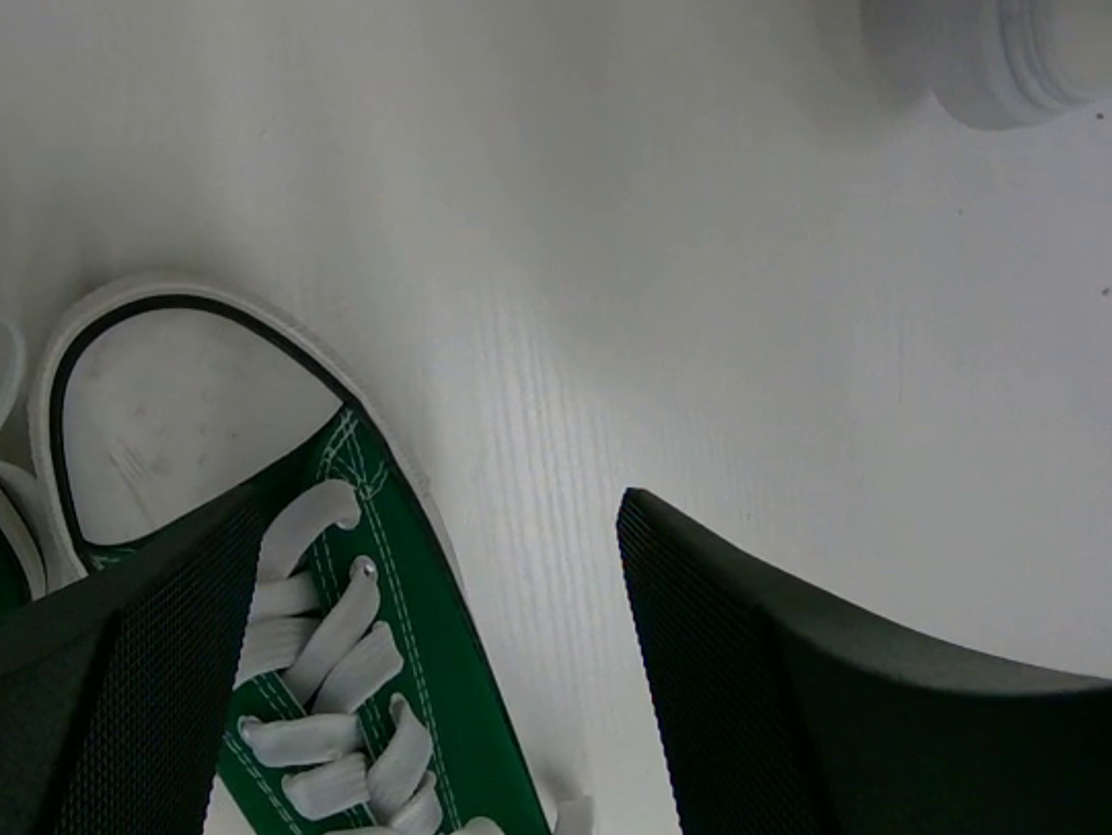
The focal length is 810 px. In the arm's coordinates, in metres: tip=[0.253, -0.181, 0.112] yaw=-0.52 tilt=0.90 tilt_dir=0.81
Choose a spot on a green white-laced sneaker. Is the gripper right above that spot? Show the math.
Green white-laced sneaker: pixel (375, 768)
Spot straight below the gripper: (370, 479)
Gap right in the image: about -0.005 m
Gap up in the image: about -0.063 m
Image right, in the arm's axes = (cos(yaw), sin(yaw)) = (cos(-0.52), sin(-0.52)) = (0.868, -0.497)
Image up, in the arm's axes = (-sin(yaw), cos(yaw)) = (0.497, 0.868)
Move = gap right * image right + gap up * image up = -0.005 * (0.868, -0.497) + (-0.063) * (0.497, 0.868) = (-0.036, -0.052) m
Goal = tip + move = (0.253, -0.181) + (-0.036, -0.052) = (0.217, -0.233) m
Length of the move = sqrt((-0.036)^2 + (-0.052)^2) = 0.063 m
Lined up (within 0.02 m)? 0.063 >= 0.02, so no
